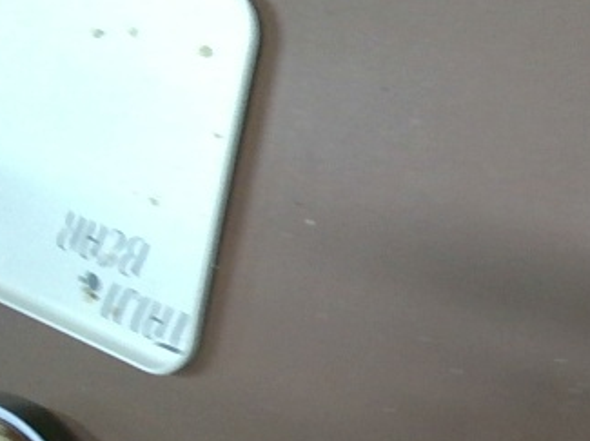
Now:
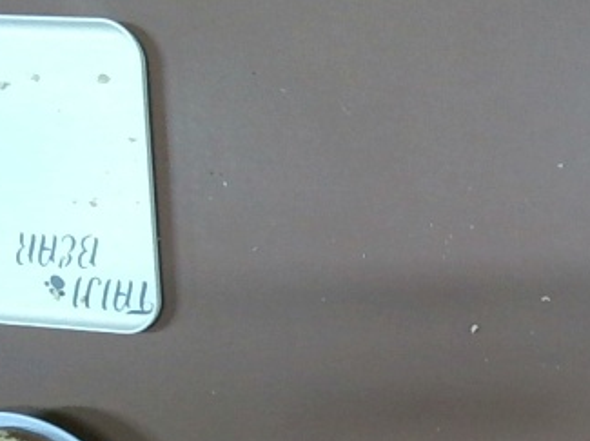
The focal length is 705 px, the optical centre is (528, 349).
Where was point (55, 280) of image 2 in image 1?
[91, 278]
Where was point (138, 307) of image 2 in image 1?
[170, 342]
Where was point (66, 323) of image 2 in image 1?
[87, 336]
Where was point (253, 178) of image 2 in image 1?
[346, 226]
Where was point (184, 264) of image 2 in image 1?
[234, 307]
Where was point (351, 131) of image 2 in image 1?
[489, 201]
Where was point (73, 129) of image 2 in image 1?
[156, 105]
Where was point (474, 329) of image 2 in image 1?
out of view
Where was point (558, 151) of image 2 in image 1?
out of view
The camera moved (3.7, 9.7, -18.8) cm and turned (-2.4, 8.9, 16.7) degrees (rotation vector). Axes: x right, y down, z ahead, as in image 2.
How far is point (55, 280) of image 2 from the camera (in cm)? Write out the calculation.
Same point in image 1: (91, 278)
Lens distortion: too large to triangulate
Depth by eye ≈ 63.8 cm
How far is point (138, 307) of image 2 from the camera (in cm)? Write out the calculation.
Same point in image 1: (170, 342)
Lens distortion: small
With the camera's turn undone = (170, 342) rotated by (2.4, -8.9, -16.7) degrees = (32, 441)
Disparity in y = 441 - 307 = 134 px
Pixels from centre = 441 - 349 = 92 px
Depth = (focal length · move down - pixels from centre · move ahead) / disparity = (705 · 9.7 - 92 · (-18.8)) / 134 = (6838.5 - (-1729.6)) / 134 = 8568.1 / 134 = 63.9 cm
